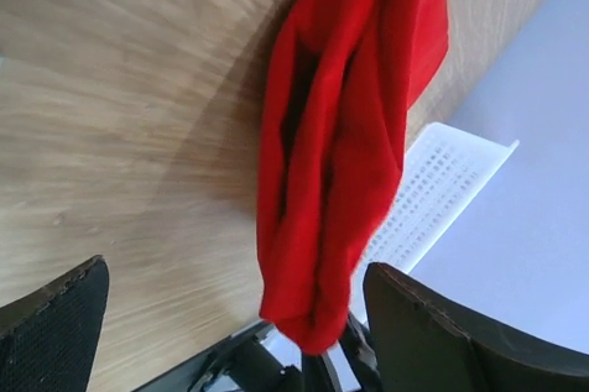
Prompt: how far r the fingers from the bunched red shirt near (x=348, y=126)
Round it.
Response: Roughly 3 in.

